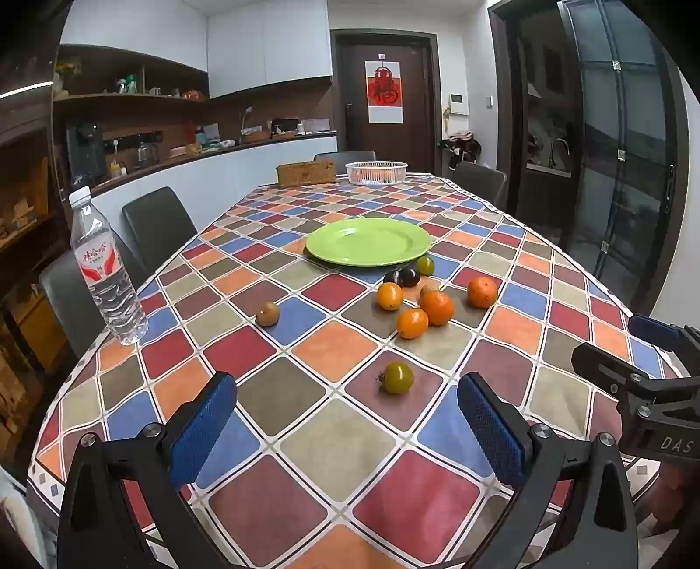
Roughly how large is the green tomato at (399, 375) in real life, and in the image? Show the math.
Real span ≈ 2.8 cm
Edge pixels: (387, 392), (407, 365)
Apparent span = √((407 − 387)² + (392 − 365)²) = 34 px
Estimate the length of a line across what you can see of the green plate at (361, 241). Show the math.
Real span ≈ 21.7 cm
Edge pixels: (306, 242), (431, 242)
Apparent span = 431 − 306 = 125 px
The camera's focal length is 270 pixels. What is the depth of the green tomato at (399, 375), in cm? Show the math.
Depth = focal length × real span / apparent span = 270 × 2.8 / 34 = 22.2 cm
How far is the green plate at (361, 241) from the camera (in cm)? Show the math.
Depth = focal length × real span / apparent span = 270 × 21.7 / 125 = 46.9 cm
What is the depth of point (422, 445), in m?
0.177
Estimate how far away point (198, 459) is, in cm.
6.7
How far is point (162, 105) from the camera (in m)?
1.225
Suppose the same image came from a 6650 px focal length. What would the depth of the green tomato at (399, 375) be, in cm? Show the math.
Depth = focal length × real span / apparent span = 6650 × 2.8 / 34 = 547.6 cm
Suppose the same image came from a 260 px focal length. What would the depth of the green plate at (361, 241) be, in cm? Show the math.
Depth = focal length × real span / apparent span = 260 × 21.7 / 125 = 45.1 cm
